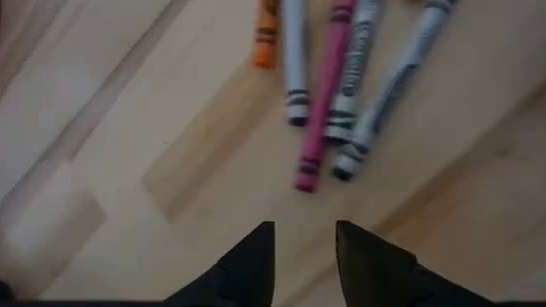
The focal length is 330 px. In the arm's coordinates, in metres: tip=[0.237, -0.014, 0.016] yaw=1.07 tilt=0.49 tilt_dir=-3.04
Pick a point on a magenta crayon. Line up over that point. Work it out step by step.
Magenta crayon: at (318, 105)
Where the gripper would land: (325, 231)
Offset right in the picture ≈ -0.001 m
Offset up in the picture ≈ 0.051 m
Picture right, in the arm's axes = (cos(yaw), sin(yaw)) = (cos(1.07), sin(1.07)) = (0.480, 0.877)
Picture up, in the arm's axes = (-sin(yaw), cos(yaw)) = (-0.877, 0.480)
Move = offset right × picture right + offset up × picture up = -0.001 × (0.480, 0.877) + 0.051 × (-0.877, 0.480) = (-0.045, 0.024) m
Goal = tip + move = (0.237, -0.014) + (-0.045, 0.024) = (0.192, 0.010) m
Length of the move = √((-0.045)² + 0.024²) = 0.051 m
Lined up already (within 0.02 m)? 0.051 ≥ 0.02, so no
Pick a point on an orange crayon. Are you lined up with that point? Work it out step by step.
Orange crayon: at (264, 50)
Where the gripper would land: (325, 231)
Offset right in the picture ≈ -0.023 m
Offset up in the picture ≈ 0.077 m
Picture right, in the arm's axes = (cos(yaw), sin(yaw)) = (cos(1.07), sin(1.07)) = (0.480, 0.877)
Picture up, in the arm's axes = (-sin(yaw), cos(yaw)) = (-0.877, 0.480)
Move = offset right × picture right + offset up × picture up = -0.023 × (0.480, 0.877) + 0.077 × (-0.877, 0.480) = (-0.079, 0.017) m
Goal = tip + move = (0.237, -0.014) + (-0.079, 0.017) = (0.158, 0.003) m
Length of the move = √((-0.079)² + 0.017²) = 0.081 m
Lined up (within 0.02 m)? 0.081 ≥ 0.02, so no
